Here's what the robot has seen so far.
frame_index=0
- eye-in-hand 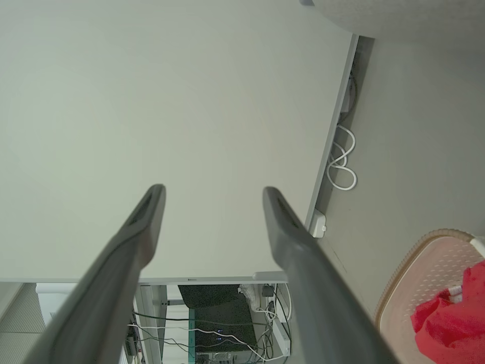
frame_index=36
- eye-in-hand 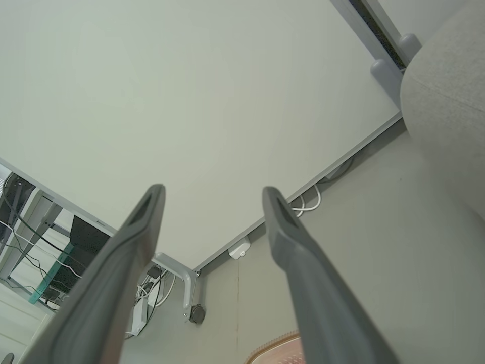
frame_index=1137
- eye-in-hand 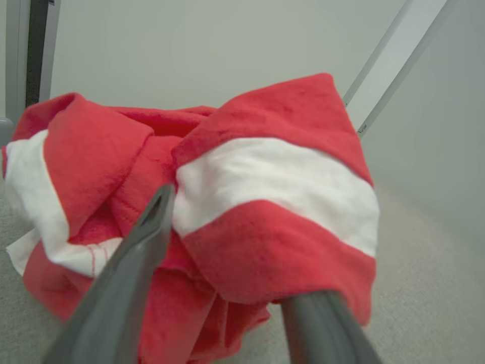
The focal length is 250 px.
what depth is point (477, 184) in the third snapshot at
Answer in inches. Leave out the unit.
32.2

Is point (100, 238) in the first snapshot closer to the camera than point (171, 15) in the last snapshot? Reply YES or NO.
NO

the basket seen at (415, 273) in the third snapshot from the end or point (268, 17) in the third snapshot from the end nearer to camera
basket seen at (415, 273) in the third snapshot from the end

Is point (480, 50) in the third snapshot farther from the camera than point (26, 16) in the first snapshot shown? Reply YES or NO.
YES

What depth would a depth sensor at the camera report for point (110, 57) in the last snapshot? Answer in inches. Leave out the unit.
19.0

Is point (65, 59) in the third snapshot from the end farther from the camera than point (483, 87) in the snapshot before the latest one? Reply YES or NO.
YES

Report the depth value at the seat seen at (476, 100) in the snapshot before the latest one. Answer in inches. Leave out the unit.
10.4

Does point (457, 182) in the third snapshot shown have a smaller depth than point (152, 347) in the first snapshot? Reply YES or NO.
YES

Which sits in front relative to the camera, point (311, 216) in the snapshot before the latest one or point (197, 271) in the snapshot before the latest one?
point (311, 216) in the snapshot before the latest one

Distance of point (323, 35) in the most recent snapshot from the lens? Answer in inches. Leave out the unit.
32.1

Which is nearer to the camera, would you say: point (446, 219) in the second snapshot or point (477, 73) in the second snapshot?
point (477, 73) in the second snapshot

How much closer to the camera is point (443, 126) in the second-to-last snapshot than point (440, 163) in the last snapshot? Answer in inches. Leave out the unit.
23.1

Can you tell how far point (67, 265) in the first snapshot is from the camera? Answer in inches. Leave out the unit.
33.8

